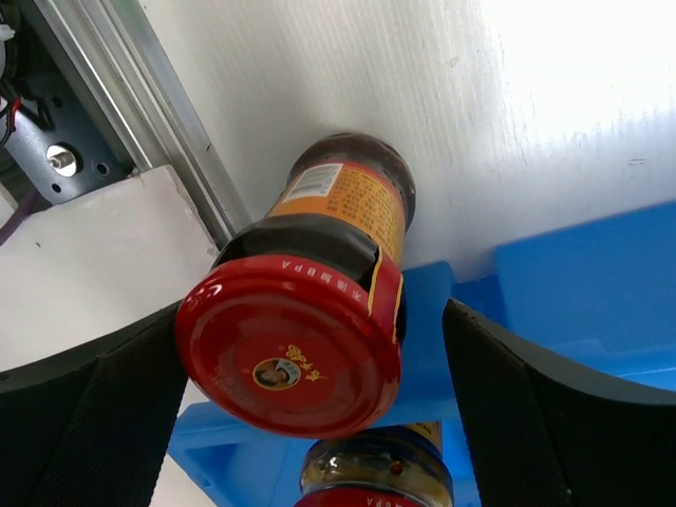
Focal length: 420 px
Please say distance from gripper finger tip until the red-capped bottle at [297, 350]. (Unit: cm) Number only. 3.9
